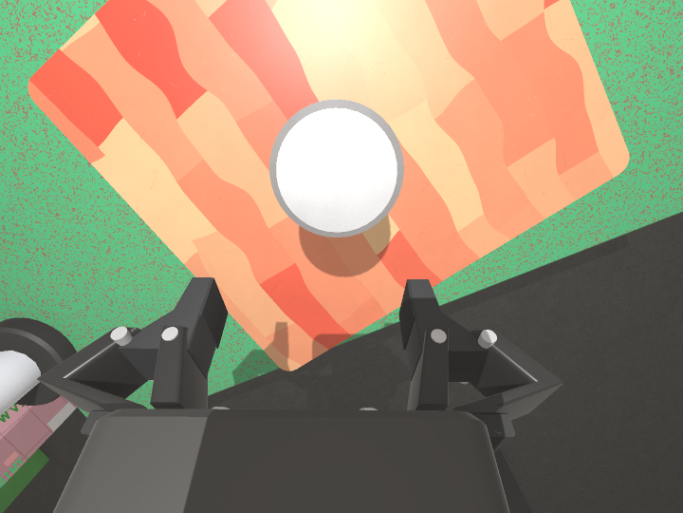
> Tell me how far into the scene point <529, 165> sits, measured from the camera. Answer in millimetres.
282 millimeters
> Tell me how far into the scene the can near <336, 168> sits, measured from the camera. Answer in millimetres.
162 millimeters
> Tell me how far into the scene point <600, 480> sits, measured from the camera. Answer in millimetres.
1393 millimeters
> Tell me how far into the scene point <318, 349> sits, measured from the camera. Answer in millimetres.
341 millimeters
